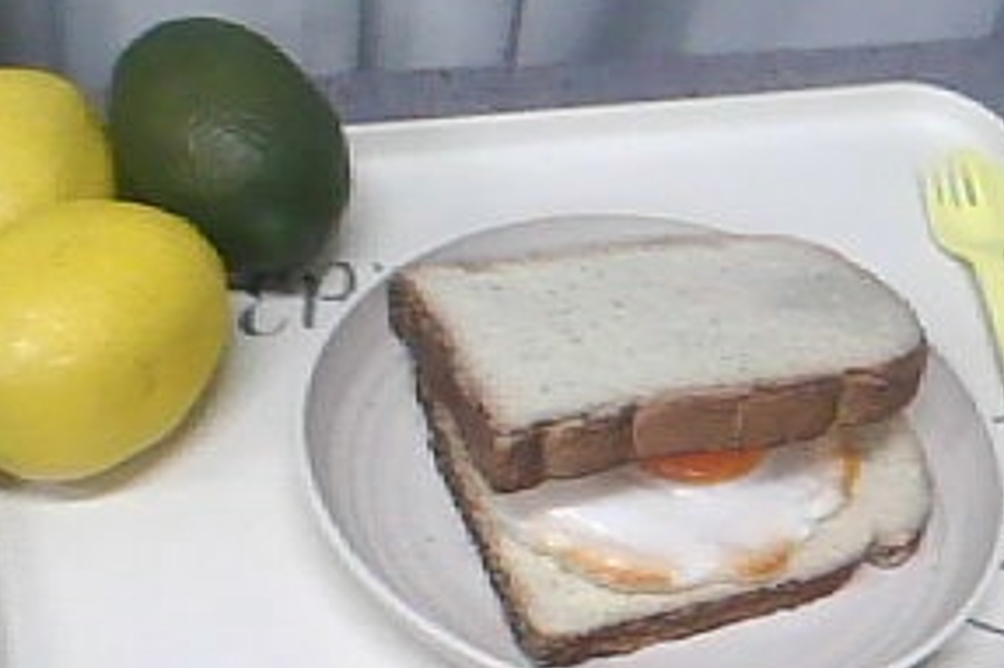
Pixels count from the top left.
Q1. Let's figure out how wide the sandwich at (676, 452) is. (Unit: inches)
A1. The sandwich at (676, 452) has a width of 5.3 in.

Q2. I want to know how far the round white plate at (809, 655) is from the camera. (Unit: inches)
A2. The round white plate at (809, 655) lies at roughly 18.1 in from the camera.

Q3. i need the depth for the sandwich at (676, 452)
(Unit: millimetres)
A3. Measured from the camera, the sandwich at (676, 452) is 466 mm away.

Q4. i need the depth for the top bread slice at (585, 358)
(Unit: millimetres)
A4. Seen from the camera, the top bread slice at (585, 358) lies at a depth of 457 mm.

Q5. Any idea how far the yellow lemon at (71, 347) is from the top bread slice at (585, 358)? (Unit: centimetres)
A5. Going straight from the yellow lemon at (71, 347) to the top bread slice at (585, 358) covers 12.8 cm.

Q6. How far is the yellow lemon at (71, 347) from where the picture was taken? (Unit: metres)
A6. The range from the camera to the yellow lemon at (71, 347) is 0.426 m.

